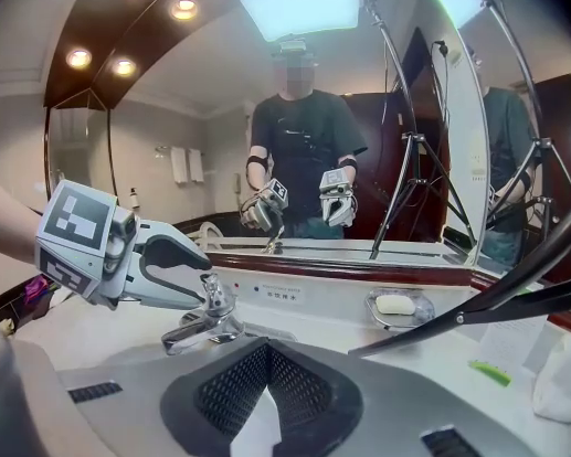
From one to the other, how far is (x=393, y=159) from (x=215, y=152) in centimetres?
187.5

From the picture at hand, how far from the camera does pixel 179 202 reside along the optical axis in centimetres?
156.0

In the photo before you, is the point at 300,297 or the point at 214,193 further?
the point at 214,193

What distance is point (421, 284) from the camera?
23.4 cm

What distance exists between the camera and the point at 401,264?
253 millimetres

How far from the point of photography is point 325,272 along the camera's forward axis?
286 millimetres

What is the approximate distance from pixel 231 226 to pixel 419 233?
190.9 centimetres

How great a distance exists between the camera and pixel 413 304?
0.652 ft

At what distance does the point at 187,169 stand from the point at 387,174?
75.39 inches

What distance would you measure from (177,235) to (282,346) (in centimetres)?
19.5

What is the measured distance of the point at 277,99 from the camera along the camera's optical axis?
2.539 ft

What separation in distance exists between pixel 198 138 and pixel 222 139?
0.293 meters

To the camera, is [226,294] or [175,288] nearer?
[175,288]

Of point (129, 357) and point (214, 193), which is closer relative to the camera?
point (129, 357)

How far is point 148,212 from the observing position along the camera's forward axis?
1.237 m

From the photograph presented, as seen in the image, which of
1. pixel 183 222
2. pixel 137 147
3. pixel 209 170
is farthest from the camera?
pixel 209 170

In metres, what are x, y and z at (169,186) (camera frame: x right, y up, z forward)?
(-1.143, 0.460, 1.444)

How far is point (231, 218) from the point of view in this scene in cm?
204.2

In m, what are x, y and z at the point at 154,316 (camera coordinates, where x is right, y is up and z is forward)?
(-0.340, -0.219, 0.317)

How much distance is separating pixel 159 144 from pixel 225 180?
836 mm

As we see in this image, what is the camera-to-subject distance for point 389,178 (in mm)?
1285

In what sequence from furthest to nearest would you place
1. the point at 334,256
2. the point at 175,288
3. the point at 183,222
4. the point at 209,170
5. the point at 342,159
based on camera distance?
the point at 209,170 → the point at 183,222 → the point at 342,159 → the point at 334,256 → the point at 175,288

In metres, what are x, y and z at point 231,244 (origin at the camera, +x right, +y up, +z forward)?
(-0.324, -0.092, 0.963)
